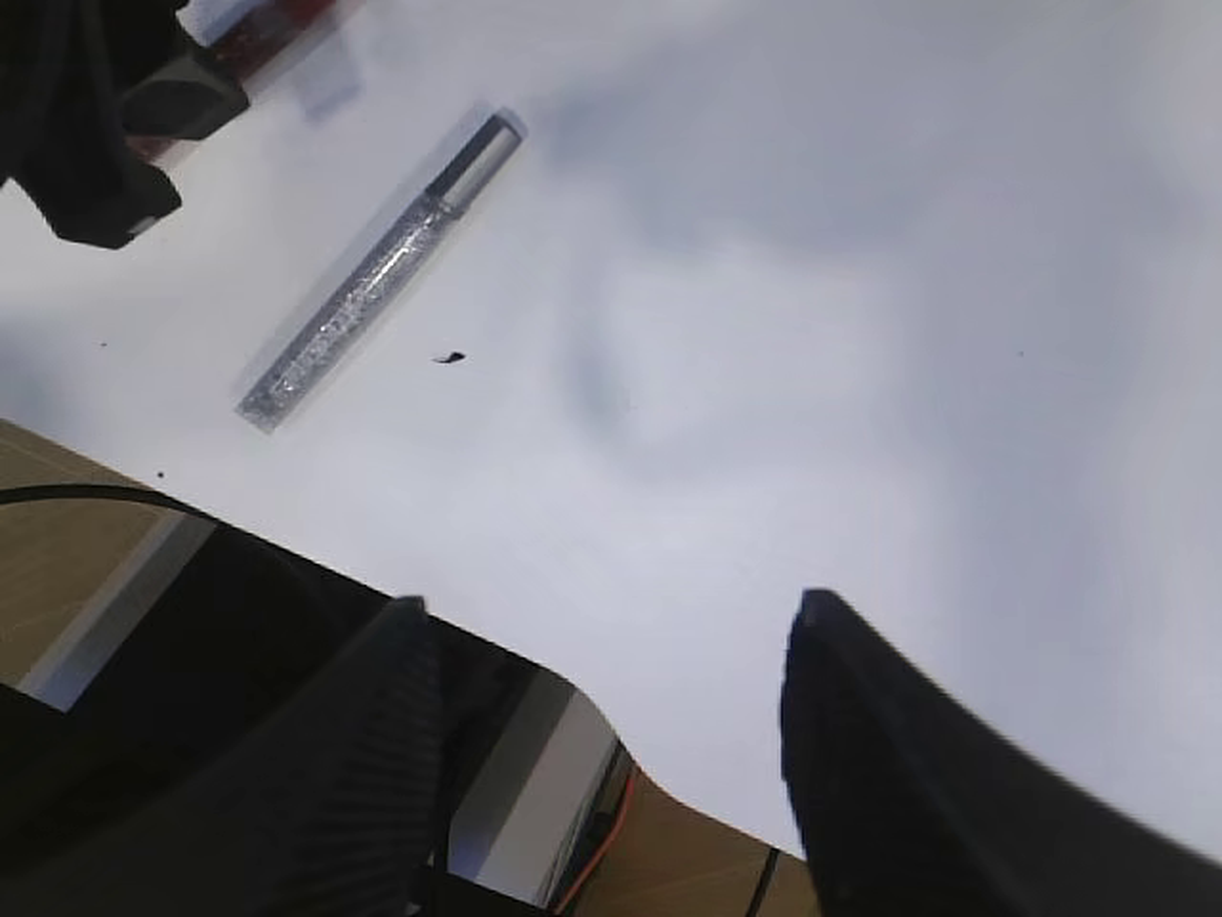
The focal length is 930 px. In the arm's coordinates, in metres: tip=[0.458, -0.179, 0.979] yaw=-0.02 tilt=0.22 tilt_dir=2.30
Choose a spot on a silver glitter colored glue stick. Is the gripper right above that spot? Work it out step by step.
Silver glitter colored glue stick: at (401, 253)
Going straight down, the gripper lands at: (683, 353)
Offset right in the picture ≈ -0.089 m
Offset up in the picture ≈ 0.030 m
Picture right, in the arm's axes = (cos(yaw), sin(yaw)) = (cos(-0.02), sin(-0.02)) = (1.000, -0.020)
Picture up, in the arm's axes = (-sin(yaw), cos(yaw)) = (0.020, 1.000)
Move = offset right × picture right + offset up × picture up = -0.089 × (1.000, -0.020) + 0.030 × (0.020, 1.000) = (-0.088, 0.032) m
Goal = tip + move = (0.458, -0.179) + (-0.088, 0.032) = (0.370, -0.147) m
Length of the move = √((-0.088)² + 0.032²) = 0.094 m
Lined up (within 0.02 m)? 0.094 ≥ 0.02, so no
